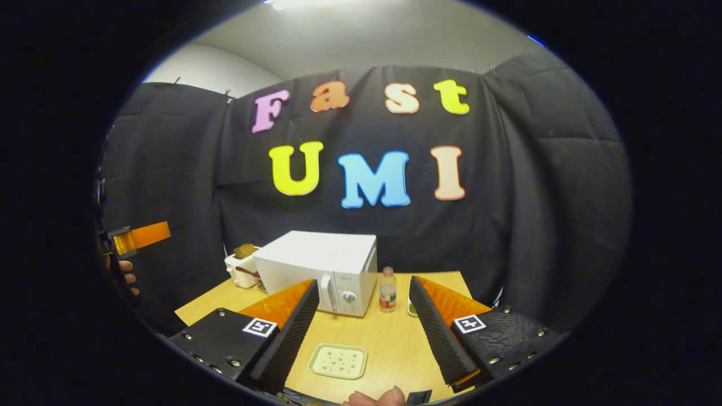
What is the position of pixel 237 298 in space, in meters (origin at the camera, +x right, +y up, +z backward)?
(-0.555, -0.456, -0.558)

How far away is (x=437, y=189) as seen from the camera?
2.665 feet

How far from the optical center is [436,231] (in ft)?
2.704

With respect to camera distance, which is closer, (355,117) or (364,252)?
(364,252)

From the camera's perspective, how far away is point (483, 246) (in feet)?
2.489

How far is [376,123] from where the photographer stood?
0.827 meters

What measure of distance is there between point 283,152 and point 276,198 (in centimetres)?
28.6

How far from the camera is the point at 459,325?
0.061 m

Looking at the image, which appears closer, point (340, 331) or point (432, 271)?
point (340, 331)

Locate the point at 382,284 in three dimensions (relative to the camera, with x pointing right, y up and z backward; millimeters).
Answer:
(61, -276, -520)

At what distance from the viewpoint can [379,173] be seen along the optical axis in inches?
33.22

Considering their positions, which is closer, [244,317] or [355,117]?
[244,317]

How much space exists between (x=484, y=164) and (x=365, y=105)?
28.02 inches

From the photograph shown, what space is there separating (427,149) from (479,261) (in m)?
0.707

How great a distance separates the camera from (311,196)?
2.941ft

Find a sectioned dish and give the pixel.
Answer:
(410, 307)

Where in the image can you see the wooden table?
(389,344)

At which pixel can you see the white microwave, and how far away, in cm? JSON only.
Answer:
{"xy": [316, 265], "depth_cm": 48.2}

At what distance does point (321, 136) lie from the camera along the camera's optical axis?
859mm

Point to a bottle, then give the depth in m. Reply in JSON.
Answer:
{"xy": [386, 290], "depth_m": 0.510}

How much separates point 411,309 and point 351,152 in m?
0.813
